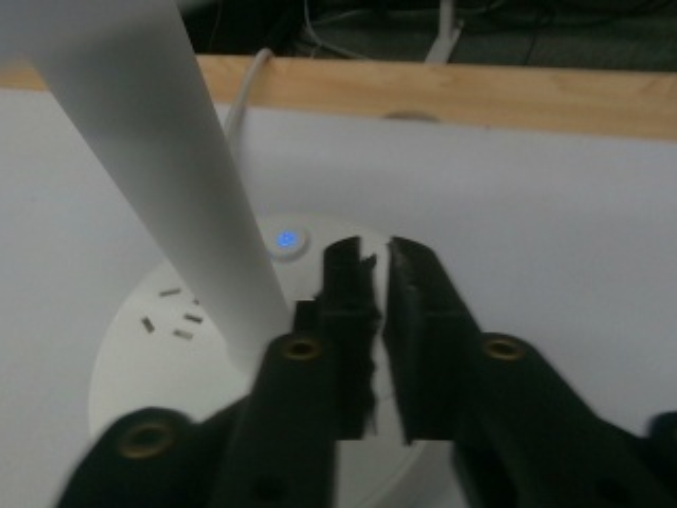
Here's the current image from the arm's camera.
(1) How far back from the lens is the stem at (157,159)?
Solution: 76 millimeters
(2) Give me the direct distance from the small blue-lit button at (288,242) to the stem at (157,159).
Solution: 93 millimeters
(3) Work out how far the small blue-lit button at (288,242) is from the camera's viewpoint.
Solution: 167 millimeters
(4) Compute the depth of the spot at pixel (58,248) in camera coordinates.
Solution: 225 millimeters
